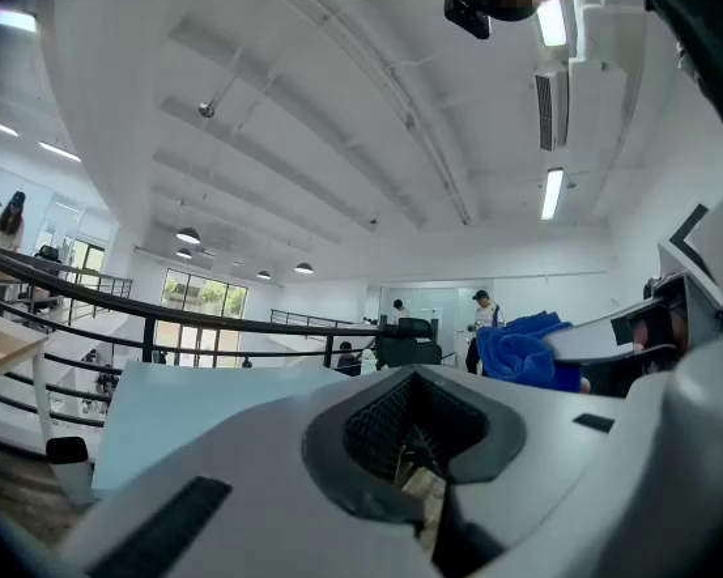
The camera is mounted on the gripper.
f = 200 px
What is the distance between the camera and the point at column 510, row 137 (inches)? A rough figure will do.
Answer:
About 71 in
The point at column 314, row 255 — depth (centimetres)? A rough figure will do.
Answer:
About 682 cm
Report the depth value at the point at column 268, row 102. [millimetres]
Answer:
About 1895 mm
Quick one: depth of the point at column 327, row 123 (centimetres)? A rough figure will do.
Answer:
About 227 cm
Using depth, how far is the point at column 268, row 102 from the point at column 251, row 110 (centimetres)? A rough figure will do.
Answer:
About 39 cm
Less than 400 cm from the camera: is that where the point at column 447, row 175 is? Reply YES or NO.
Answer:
YES
